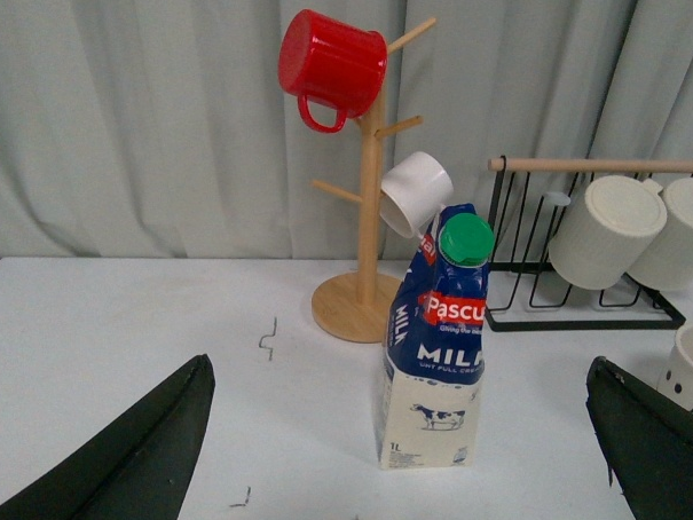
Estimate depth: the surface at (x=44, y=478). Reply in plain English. The surface at (x=44, y=478) lies at roughly 0.07 m from the camera.
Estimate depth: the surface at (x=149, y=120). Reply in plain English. The surface at (x=149, y=120) lies at roughly 0.51 m from the camera.
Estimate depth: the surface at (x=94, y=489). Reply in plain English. The surface at (x=94, y=489) lies at roughly 0.06 m from the camera.
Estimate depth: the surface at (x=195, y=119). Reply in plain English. The surface at (x=195, y=119) lies at roughly 0.50 m from the camera.
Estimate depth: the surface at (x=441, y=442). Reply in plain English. The surface at (x=441, y=442) lies at roughly 0.34 m from the camera.
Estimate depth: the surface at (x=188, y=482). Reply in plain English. The surface at (x=188, y=482) lies at roughly 0.09 m from the camera.
